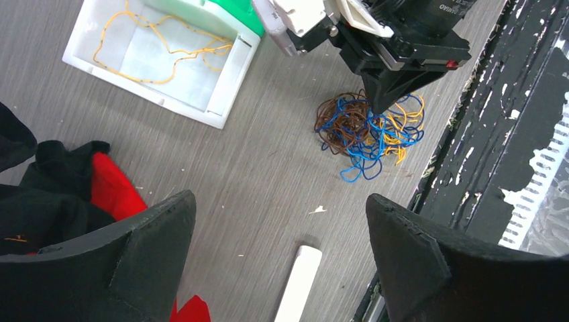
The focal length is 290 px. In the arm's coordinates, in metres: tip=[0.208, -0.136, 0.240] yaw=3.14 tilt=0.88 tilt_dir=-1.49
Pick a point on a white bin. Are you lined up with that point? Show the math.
White bin: at (198, 94)
Where the gripper would land if lowered straight down: (300, 176)
Offset right in the image ≈ -0.133 m
Offset up in the image ≈ 0.108 m
Image right, in the arm's axes = (cos(yaw), sin(yaw)) = (cos(3.14), sin(3.14)) = (-1.000, 0.002)
Image up, in the arm's axes = (-sin(yaw), cos(yaw)) = (-0.002, -1.000)
Move = offset right * image right + offset up * image up = -0.133 * (-1.000, 0.002) + 0.108 * (-0.002, -1.000) = (0.133, -0.108) m
Goal = tip + move = (0.208, -0.136) + (0.133, -0.108) = (0.341, -0.244) m
Length of the move = sqrt(0.133^2 + (-0.108)^2) = 0.171 m
Lined up (within 0.02 m)? 0.171 >= 0.02, so no
